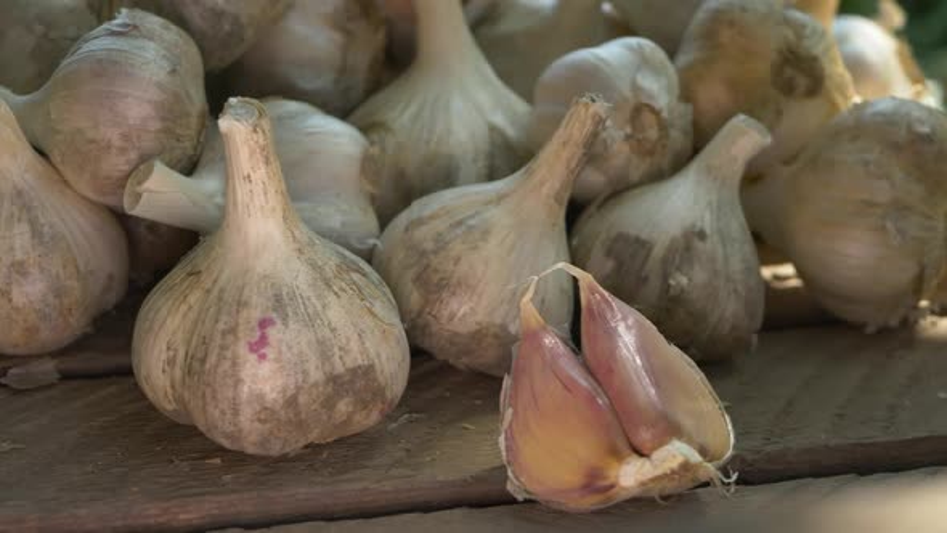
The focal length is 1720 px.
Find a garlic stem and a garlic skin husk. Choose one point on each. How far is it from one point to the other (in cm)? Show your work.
Garlic stem: pixel (174, 198), depth ≈ 37.1 cm
Garlic skin husk: pixel (270, 320), depth ≈ 33.8 cm
Offset in the image plane ≈ 3.5 cm
Depth offset = 37.1 - 33.8 = 3.3 cm
Total distance = √(offset in the image plane² + depth offset²) = √(3.5² + 3.3²) = 4.8 cm
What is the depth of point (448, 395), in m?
0.385
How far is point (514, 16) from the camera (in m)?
0.484
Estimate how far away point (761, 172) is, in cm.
45.0
